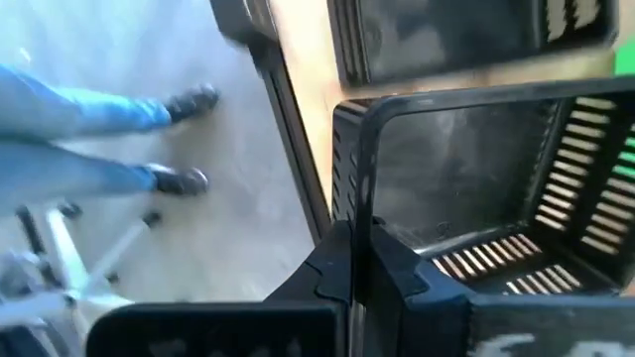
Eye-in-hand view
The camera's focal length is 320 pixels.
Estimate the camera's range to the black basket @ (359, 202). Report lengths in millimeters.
Looks like 90 mm.
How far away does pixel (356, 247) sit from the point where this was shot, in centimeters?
Close to 9.1 cm.
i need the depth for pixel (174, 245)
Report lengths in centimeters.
Approximately 125.5 cm.
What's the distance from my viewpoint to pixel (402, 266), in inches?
Around 2.9 in.
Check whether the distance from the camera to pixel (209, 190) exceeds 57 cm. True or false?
true
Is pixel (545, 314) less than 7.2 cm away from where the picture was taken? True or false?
true
